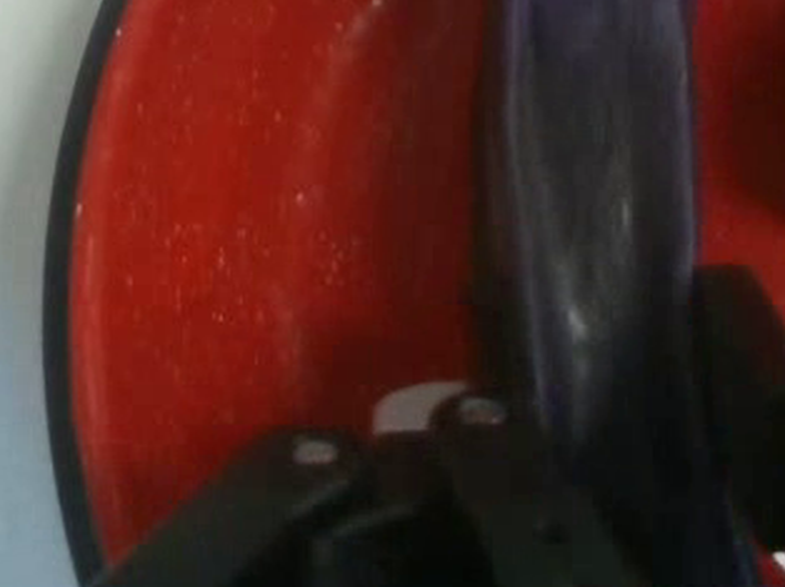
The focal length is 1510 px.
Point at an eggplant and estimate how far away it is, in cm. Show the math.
Location: (591, 93)
Opposite edges: (492, 83), (691, 70)
Span in the image = sqrt((691 - 492)**2 + (83 - 70)**2) = 199 px
Physical span ~ 2.5 cm
Distance = focal length * physical span / span in the image = 1510 * 2.5 / 199 = 19.0 cm
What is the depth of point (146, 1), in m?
0.213
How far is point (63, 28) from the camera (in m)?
0.246
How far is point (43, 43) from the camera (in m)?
0.245
